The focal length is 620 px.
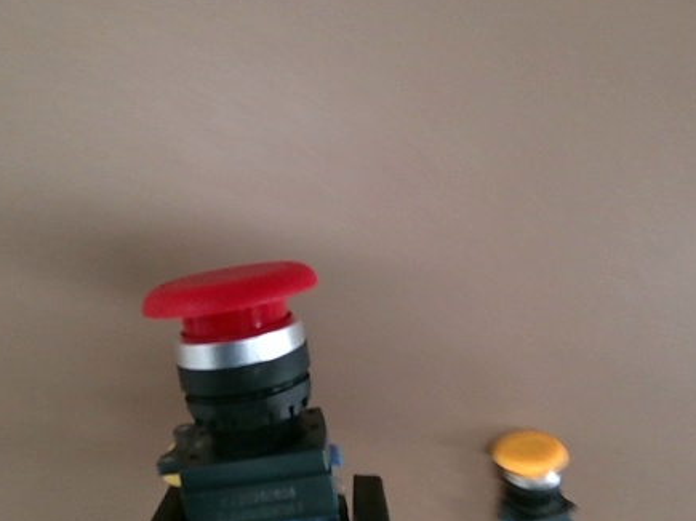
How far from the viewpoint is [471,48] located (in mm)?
342

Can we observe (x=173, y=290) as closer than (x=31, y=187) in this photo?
Yes

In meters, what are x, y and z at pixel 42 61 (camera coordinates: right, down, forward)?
(-0.151, -0.098, 0.302)

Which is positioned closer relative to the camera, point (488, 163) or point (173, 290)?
point (173, 290)

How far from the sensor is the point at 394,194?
0.343 metres

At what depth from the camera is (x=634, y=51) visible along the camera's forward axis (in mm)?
360

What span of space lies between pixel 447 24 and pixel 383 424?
22.4 cm

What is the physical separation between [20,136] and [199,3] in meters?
0.112

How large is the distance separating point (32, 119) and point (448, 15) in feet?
0.726

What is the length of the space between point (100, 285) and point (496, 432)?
243mm

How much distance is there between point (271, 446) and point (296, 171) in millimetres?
219

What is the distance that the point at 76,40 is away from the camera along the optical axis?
0.996ft

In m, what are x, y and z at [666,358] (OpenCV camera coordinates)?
(0.196, 0.061, 0.386)

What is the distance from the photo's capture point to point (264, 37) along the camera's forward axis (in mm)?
321

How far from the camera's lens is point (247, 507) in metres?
0.127

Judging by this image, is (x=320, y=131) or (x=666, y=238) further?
(x=666, y=238)

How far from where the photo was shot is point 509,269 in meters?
0.360

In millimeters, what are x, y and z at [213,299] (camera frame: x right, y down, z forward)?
(-29, 8, 132)

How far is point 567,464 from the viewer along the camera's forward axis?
382 mm

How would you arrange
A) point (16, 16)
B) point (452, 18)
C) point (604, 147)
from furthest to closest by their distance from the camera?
point (604, 147), point (452, 18), point (16, 16)

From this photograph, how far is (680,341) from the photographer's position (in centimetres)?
38.7

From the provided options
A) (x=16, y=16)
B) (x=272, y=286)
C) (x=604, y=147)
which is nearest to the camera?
(x=272, y=286)

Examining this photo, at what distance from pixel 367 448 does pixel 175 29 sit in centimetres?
25.0
